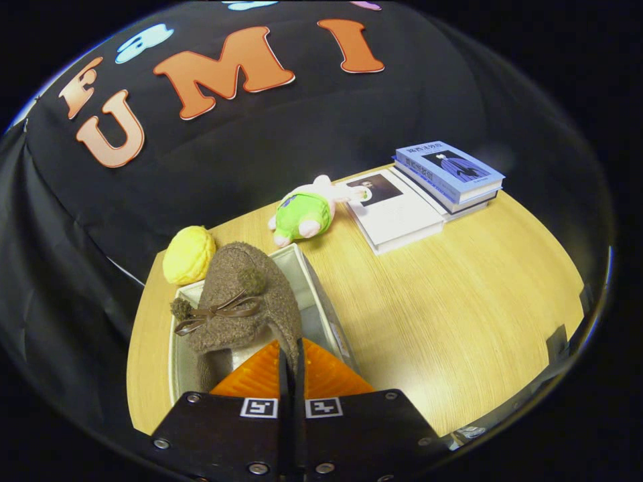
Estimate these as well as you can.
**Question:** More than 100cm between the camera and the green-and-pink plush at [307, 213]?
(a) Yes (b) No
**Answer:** (b) No

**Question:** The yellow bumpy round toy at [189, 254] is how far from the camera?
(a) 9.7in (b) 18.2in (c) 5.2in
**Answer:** (b) 18.2in

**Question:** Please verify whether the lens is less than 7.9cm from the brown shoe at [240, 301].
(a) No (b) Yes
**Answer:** (a) No

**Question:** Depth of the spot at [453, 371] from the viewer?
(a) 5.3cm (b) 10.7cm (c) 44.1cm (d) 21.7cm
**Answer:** (d) 21.7cm

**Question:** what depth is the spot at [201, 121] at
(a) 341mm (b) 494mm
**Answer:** (b) 494mm

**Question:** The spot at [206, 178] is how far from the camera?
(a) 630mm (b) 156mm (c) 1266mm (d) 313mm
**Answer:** (a) 630mm

